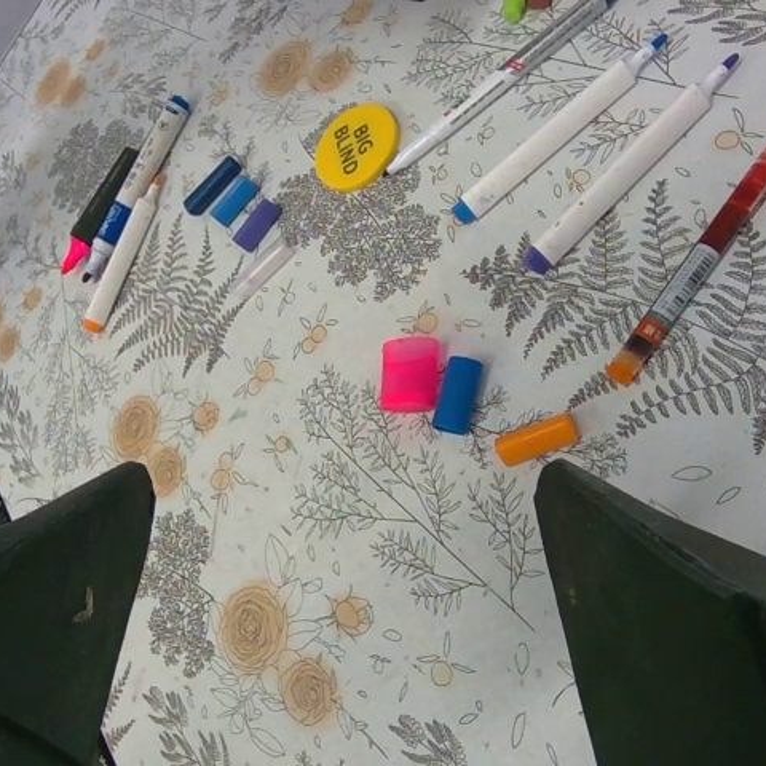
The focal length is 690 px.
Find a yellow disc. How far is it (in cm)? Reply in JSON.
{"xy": [356, 150], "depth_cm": 36.4}
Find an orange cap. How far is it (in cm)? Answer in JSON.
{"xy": [552, 431], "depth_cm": 26.3}
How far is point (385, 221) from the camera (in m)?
0.348
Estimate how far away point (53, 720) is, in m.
0.100
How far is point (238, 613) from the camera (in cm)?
33.0
